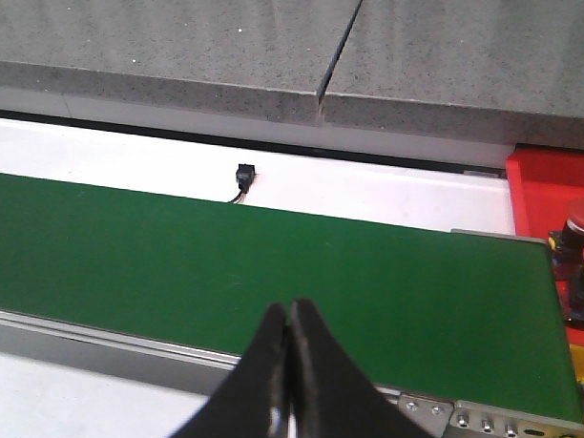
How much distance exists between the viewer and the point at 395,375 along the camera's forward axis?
1.025 feet

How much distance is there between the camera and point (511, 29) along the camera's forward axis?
63.1cm

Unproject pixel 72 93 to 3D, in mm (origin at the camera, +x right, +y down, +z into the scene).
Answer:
(-291, -167, 619)

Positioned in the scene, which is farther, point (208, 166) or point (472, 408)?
point (208, 166)

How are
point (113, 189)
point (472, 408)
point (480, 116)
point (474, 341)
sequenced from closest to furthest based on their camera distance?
point (472, 408), point (474, 341), point (113, 189), point (480, 116)

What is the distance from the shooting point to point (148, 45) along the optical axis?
628 mm

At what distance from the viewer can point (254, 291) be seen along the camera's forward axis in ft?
1.196

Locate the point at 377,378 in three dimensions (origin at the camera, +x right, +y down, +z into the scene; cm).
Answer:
(5.6, 10.4, 31.1)

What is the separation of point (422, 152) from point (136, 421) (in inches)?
16.21

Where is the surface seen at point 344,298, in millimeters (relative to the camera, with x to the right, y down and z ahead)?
(40, 60, 358)

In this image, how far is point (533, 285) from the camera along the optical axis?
36.2 centimetres

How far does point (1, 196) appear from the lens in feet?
1.497

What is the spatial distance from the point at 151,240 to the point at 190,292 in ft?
0.232

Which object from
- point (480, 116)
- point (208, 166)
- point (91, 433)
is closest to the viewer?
point (91, 433)

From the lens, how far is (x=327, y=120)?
54.8 centimetres

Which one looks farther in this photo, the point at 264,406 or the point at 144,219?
the point at 144,219

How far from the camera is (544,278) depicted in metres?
0.367

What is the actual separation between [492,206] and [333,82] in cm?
22.6

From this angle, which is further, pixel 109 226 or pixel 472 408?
pixel 109 226

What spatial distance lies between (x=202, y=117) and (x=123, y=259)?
0.882 feet

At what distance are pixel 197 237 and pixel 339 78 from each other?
0.871 feet

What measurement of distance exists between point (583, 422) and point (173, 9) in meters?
0.718

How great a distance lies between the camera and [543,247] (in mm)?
388
